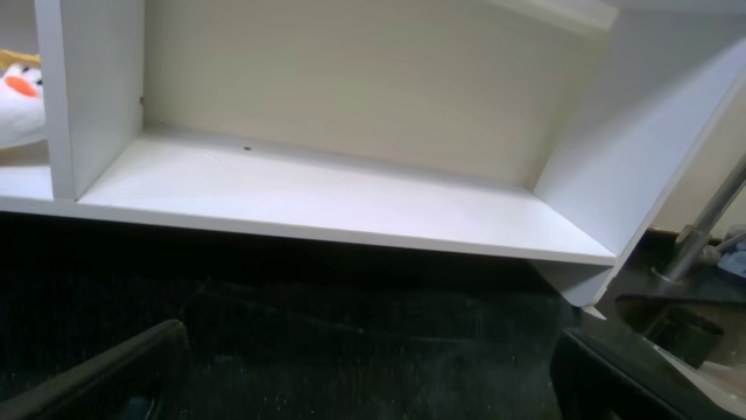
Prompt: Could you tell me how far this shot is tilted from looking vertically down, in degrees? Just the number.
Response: 65

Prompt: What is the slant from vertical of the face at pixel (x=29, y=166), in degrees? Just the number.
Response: 87

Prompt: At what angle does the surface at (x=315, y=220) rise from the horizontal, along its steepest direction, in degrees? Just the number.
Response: 2

